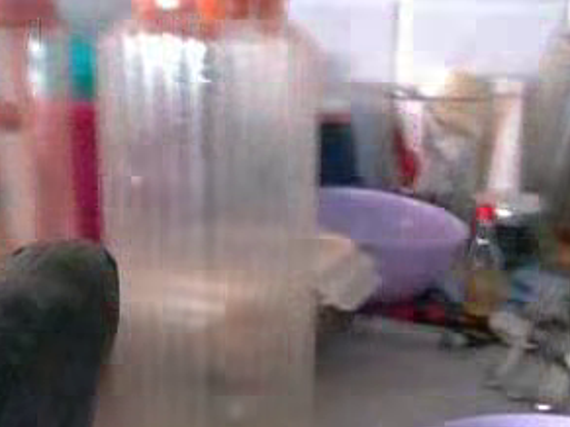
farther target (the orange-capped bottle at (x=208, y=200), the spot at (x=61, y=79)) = the spot at (x=61, y=79)
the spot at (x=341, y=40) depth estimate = 73.2 cm
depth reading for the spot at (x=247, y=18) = 29.6 cm
